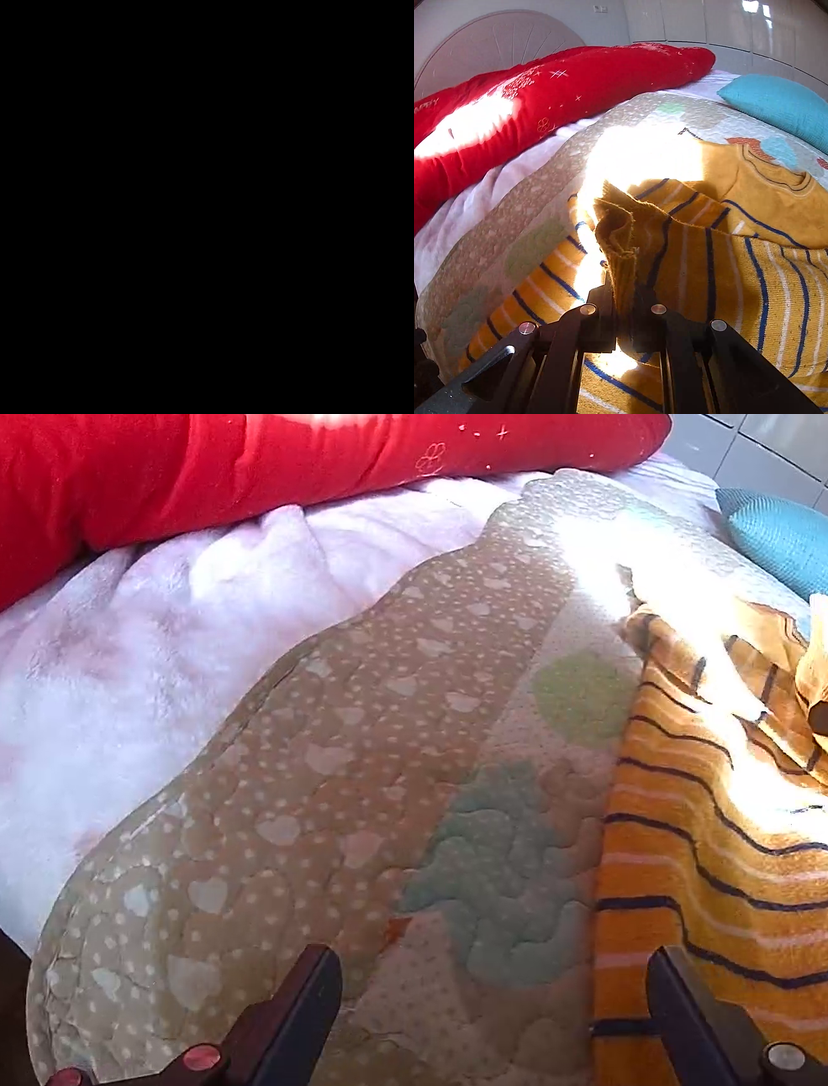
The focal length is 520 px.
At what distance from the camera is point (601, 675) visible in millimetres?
278

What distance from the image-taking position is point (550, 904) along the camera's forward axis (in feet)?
0.524

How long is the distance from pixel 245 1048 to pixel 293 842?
0.089 metres

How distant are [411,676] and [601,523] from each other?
1.200ft

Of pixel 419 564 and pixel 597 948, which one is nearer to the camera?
pixel 597 948

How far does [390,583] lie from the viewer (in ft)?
0.994

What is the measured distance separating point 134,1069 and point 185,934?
5.0cm

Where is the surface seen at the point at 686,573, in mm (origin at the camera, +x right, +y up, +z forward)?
(268, 191, 458)

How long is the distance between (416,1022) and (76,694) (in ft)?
0.614

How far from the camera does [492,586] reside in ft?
1.046

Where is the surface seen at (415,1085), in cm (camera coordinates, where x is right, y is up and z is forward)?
(-0.3, -8.9, 11.8)

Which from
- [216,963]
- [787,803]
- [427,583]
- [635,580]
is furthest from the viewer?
[635,580]

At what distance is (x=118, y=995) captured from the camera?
0.420 feet

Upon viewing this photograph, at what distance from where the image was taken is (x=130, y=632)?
8.95 inches

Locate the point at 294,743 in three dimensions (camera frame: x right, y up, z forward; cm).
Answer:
(-4.6, 0.3, 19.5)

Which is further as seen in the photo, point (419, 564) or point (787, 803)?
point (419, 564)

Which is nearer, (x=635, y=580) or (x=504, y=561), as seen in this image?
(x=504, y=561)

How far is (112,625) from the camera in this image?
0.762ft

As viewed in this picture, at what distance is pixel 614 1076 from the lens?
113mm

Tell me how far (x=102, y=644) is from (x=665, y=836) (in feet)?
0.863

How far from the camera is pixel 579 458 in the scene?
0.610m

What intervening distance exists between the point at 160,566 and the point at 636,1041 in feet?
1.107

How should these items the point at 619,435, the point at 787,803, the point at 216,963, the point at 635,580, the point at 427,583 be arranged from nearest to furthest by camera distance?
the point at 216,963
the point at 787,803
the point at 427,583
the point at 635,580
the point at 619,435
